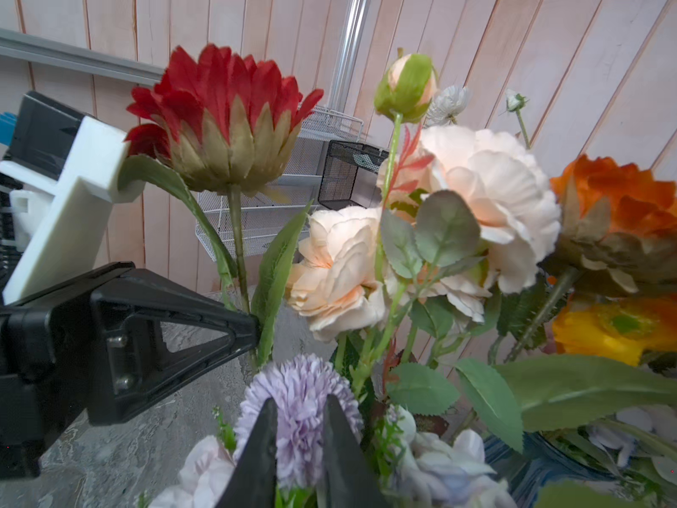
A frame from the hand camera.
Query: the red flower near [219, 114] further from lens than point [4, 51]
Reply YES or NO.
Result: NO
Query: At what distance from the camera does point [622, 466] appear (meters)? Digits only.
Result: 0.253
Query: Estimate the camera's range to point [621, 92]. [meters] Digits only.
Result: 0.440
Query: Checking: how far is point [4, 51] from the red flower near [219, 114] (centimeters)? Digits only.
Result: 48.7
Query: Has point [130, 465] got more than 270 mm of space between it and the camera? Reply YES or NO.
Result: YES
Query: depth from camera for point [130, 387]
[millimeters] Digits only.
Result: 130
